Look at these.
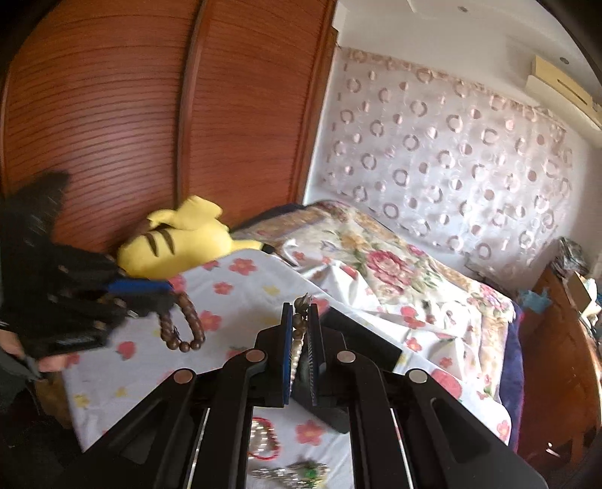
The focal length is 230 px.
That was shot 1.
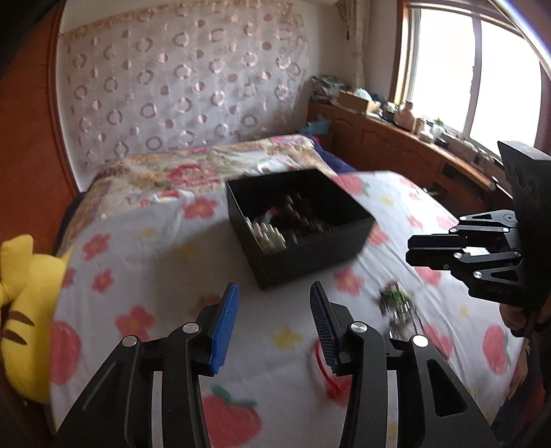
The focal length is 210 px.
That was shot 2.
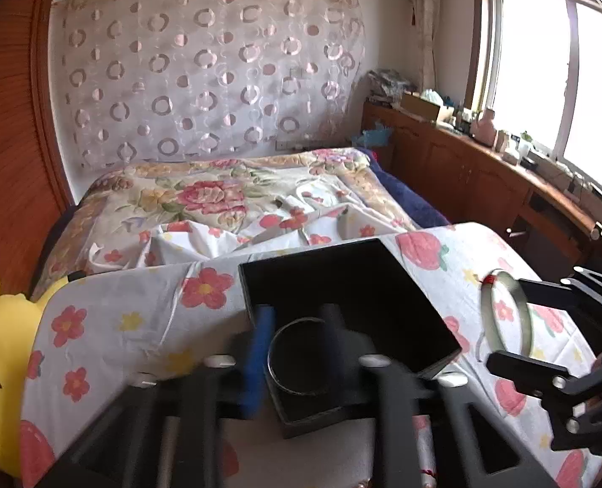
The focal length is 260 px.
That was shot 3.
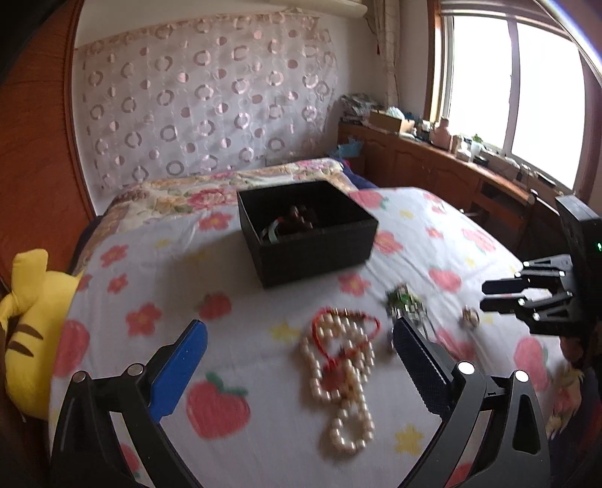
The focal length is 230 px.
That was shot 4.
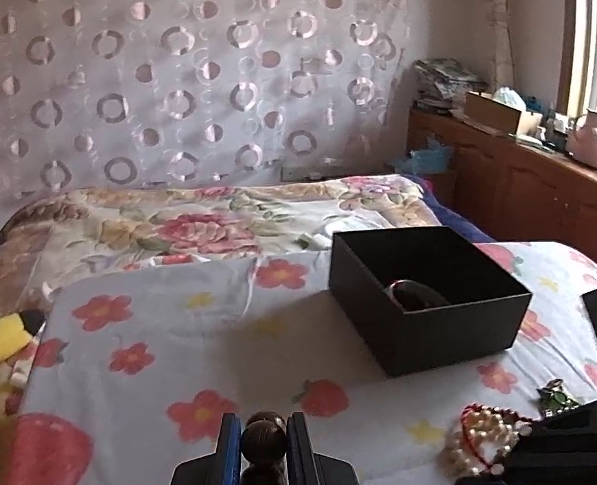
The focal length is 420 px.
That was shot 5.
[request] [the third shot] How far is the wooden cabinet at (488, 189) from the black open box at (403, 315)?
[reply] 134.8 cm
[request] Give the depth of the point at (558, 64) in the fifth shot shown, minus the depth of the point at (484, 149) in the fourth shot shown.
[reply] 57.6 cm
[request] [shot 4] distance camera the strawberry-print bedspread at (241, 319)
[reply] 20.1 cm
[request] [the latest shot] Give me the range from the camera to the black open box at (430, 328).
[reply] 27.7 cm
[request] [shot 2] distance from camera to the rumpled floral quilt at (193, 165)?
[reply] 103.1 cm
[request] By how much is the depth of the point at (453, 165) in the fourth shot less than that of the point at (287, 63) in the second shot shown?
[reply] 42.7 cm
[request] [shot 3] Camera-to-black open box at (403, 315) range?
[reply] 20.2 cm
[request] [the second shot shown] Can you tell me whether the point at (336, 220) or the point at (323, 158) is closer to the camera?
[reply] the point at (336, 220)
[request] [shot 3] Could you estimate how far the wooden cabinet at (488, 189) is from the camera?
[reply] 111.5 cm
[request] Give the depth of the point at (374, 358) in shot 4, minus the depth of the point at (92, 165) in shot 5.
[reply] -173.7 cm
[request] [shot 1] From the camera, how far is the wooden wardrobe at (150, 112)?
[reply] 55.3 cm
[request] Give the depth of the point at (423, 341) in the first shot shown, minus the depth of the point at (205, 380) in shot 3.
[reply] 47.6 cm
